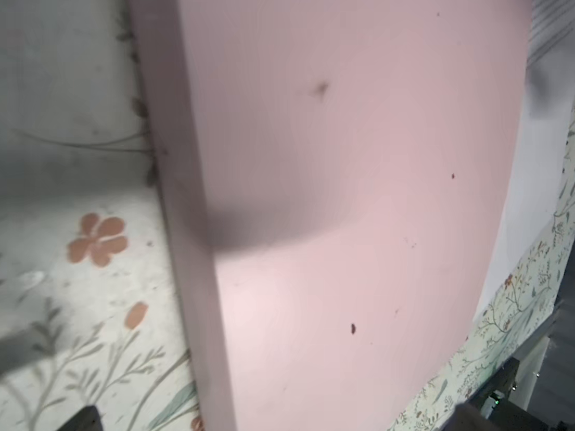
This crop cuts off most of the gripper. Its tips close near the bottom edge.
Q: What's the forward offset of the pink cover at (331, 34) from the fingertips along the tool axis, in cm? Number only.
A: 6.2
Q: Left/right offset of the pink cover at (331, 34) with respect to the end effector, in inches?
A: 0.8 right
